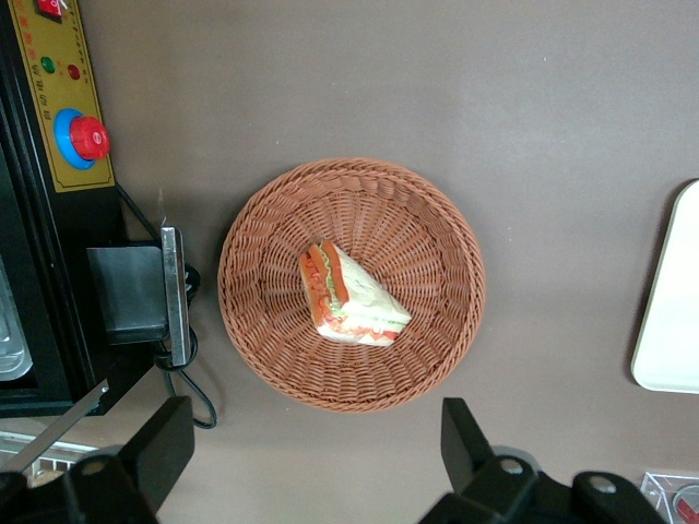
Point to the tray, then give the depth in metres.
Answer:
(672, 317), 0.515 metres

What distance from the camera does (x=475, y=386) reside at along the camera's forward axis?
554mm

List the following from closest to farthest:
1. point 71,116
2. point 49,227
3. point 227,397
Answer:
point 49,227
point 71,116
point 227,397

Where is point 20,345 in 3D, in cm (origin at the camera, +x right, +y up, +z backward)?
(-32.1, -7.5, -40.6)

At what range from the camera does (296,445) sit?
587 mm

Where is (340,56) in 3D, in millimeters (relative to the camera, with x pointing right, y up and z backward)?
(-13, 229, -457)

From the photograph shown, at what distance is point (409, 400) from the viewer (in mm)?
499

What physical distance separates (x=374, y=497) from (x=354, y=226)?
0.395 metres

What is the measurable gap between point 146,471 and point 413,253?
40.6cm

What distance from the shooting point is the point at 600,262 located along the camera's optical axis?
1.658 ft

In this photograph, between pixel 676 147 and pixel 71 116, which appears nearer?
pixel 71 116

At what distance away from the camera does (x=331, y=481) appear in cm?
60.0

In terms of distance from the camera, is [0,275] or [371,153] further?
[371,153]

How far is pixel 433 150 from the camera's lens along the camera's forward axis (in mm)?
479

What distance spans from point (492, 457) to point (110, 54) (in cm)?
54.6

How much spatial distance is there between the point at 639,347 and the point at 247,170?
1.725ft

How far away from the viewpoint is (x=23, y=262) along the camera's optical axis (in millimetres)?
365

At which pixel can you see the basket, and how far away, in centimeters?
(274, 218), 48.2 centimeters

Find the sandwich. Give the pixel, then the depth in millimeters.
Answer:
(350, 294), 397 millimeters

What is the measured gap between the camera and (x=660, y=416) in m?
0.556
